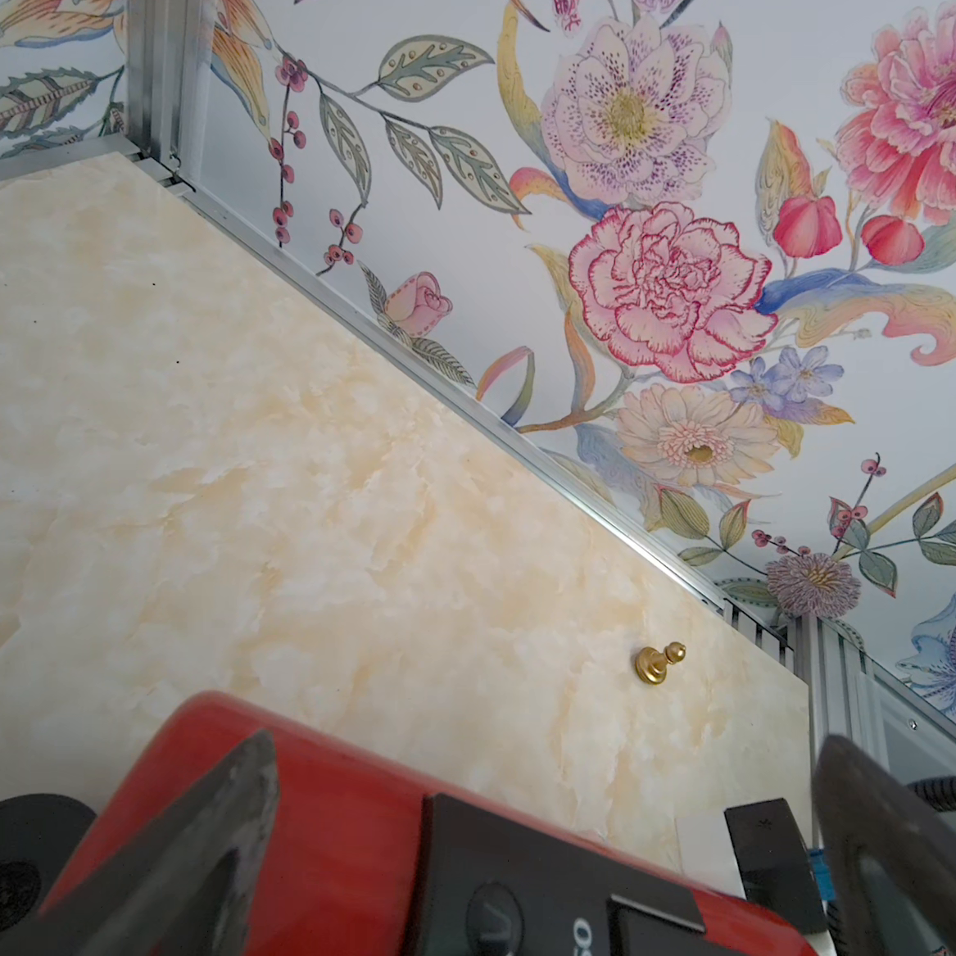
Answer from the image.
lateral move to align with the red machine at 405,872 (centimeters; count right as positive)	-3
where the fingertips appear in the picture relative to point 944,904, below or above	above
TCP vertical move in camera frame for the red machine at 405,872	down
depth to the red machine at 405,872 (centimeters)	11
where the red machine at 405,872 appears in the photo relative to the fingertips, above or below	below
